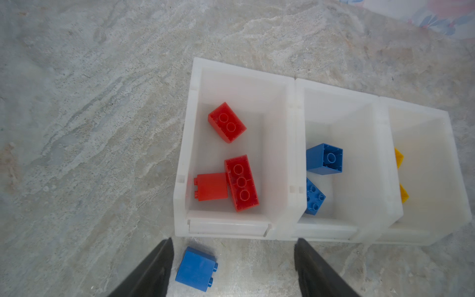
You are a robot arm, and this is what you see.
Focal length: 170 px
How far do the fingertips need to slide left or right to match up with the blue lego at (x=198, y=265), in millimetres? left by 42
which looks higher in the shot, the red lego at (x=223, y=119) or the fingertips the red lego at (x=223, y=119)
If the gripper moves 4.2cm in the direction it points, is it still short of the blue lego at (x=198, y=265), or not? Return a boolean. true
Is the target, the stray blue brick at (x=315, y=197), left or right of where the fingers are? right
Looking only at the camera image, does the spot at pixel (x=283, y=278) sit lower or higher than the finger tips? lower
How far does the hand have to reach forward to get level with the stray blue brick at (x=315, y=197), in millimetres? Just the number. 117
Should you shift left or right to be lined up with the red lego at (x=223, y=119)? left
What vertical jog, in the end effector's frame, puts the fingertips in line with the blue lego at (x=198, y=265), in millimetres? down by 112
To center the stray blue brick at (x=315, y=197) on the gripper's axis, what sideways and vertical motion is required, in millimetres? right by 114 and down by 72
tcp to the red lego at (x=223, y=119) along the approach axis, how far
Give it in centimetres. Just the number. 16.6
